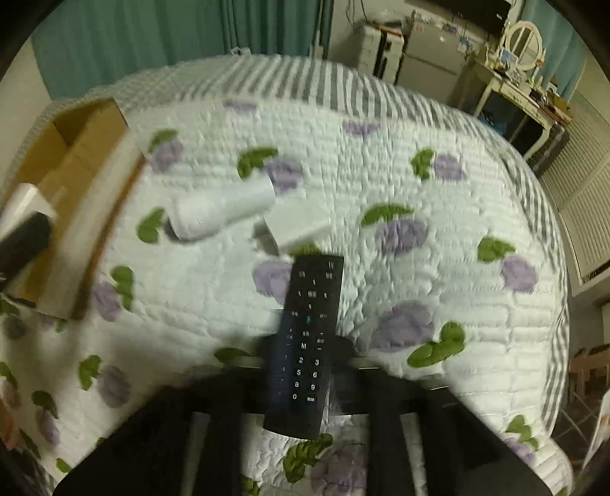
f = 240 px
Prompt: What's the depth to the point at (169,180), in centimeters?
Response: 22.8 centimeters

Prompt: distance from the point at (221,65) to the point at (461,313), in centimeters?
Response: 48.0 centimeters

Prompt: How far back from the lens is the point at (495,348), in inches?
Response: 4.5 inches

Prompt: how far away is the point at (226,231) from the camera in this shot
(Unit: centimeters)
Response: 21.6 centimeters

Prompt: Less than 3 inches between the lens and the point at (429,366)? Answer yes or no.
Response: No

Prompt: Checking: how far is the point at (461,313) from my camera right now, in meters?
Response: 0.137 meters

